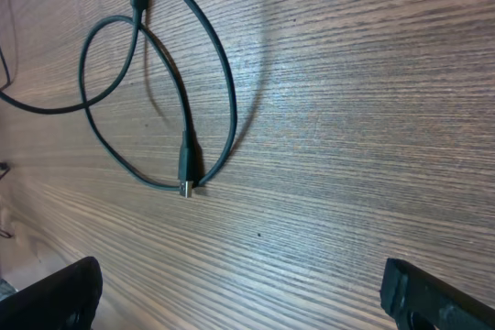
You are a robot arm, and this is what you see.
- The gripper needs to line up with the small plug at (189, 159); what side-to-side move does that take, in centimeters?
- 4 centimeters to the left
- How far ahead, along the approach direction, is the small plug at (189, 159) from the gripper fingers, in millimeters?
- Roughly 127 millimeters
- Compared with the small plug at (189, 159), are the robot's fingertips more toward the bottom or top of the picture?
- Bottom
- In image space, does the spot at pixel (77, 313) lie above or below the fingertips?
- Below
